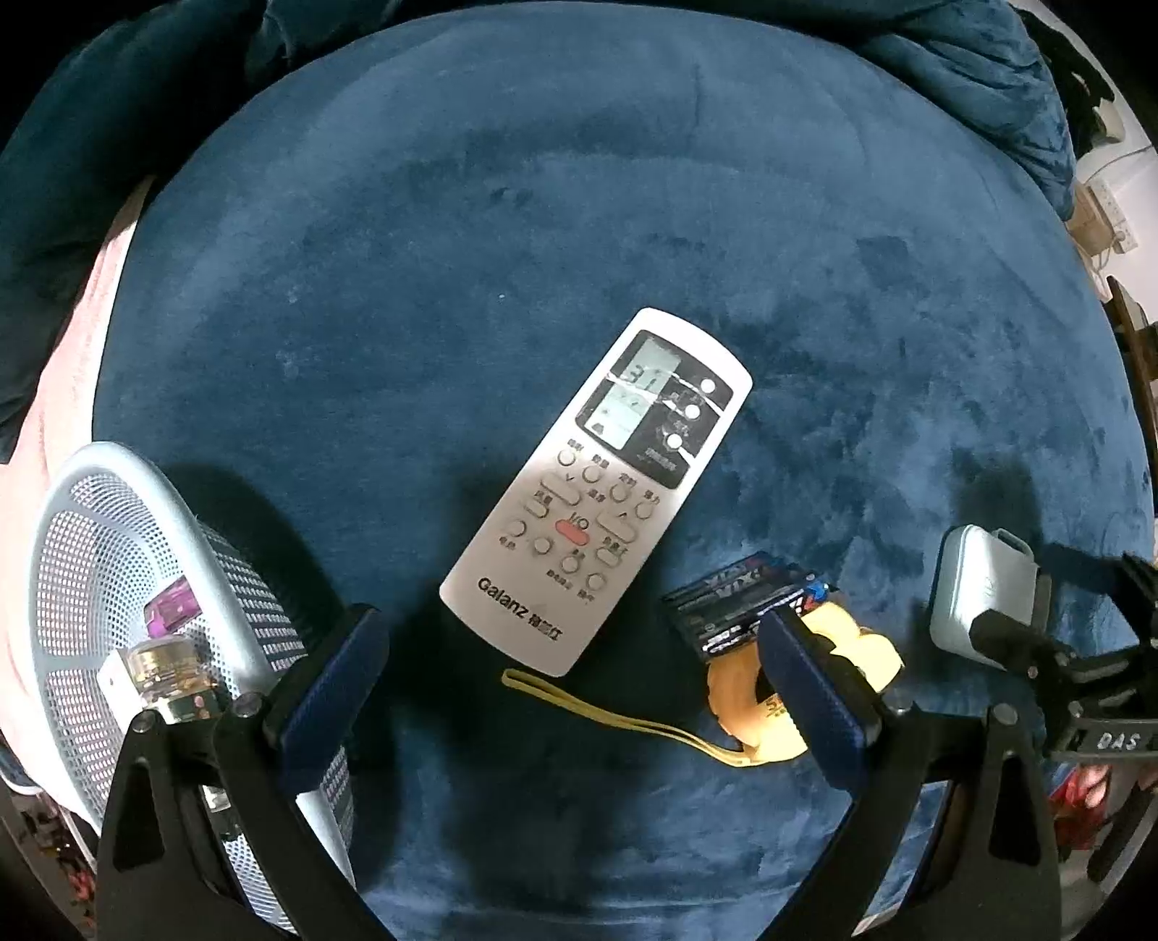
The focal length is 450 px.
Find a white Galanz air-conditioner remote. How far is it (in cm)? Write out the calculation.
Location: (601, 488)
Edges: (537, 447), (662, 532)
Size in the image = sqrt((662 - 537)**2 + (532 - 447)**2) = 151 px
Real size ~ 5.4 cm
Distance = focal length * real size / size in the image = 450 * 5.4 / 151 = 16.1 cm
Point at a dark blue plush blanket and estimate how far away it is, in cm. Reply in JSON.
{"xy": [383, 276], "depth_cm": 18.3}
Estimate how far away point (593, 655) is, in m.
0.158
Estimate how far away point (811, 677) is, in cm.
7.5
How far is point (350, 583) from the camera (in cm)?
16.1
